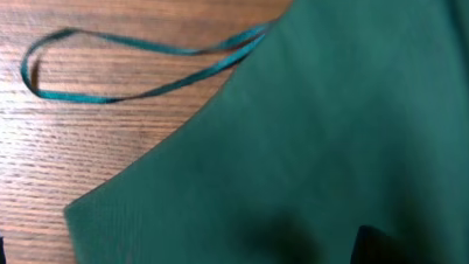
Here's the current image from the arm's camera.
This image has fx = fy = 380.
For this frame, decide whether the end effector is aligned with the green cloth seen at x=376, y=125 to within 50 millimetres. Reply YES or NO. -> NO
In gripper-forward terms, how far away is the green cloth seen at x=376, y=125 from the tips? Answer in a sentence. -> Along where the gripper points, the separation between its tips and the green cloth seen at x=376, y=125 is 6.2 centimetres.
